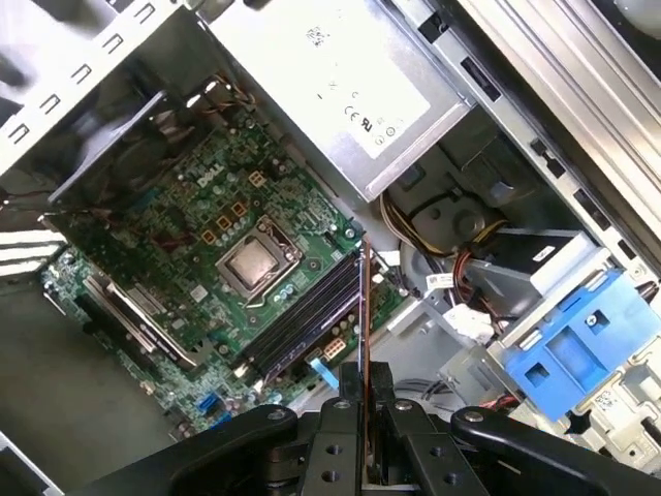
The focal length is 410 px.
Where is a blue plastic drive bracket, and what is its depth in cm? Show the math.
Pixel: (578, 331)
Edge pixels: (524, 392), (639, 296)
Apparent size = sqrt((639 - 524)^2 + (392 - 296)^2) = 150 px
Real size: about 8.0 cm
Distance from the camera = focal length * real size / apparent size = 410 * 8.0 / 150 = 21.9 cm
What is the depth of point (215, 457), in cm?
9.1
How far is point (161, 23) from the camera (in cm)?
20.2
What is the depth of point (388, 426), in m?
0.112
